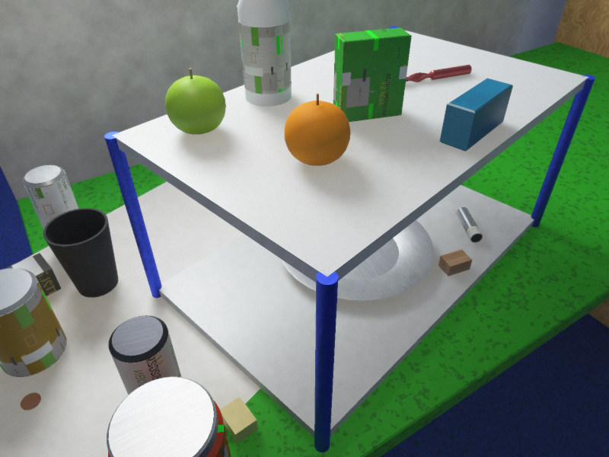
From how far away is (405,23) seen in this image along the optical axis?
4.192ft

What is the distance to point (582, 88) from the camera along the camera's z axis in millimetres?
624

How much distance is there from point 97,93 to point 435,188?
2.540ft

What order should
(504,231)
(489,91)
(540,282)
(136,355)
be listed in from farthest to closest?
(504,231)
(540,282)
(489,91)
(136,355)

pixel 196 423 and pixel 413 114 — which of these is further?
pixel 413 114

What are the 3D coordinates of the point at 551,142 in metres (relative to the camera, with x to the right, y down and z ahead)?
(0.500, -0.174, 0.976)

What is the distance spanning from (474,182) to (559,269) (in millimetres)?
233

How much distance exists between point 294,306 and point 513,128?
33.3 cm

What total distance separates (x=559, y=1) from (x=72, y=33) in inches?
132.99

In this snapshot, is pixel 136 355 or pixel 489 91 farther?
pixel 489 91

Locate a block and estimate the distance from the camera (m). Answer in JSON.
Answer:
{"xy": [475, 113], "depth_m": 0.450}

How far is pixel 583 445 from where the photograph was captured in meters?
1.325

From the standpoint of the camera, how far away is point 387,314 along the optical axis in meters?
0.611

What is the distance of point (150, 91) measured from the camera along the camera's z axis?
39.54 inches

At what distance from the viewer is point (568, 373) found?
4.926 ft

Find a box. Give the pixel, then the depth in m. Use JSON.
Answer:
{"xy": [371, 72], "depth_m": 0.498}

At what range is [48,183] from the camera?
25.09 inches

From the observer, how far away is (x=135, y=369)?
0.427 metres

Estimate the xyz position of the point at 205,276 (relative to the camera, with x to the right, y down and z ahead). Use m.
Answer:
(-0.136, 0.067, 0.667)
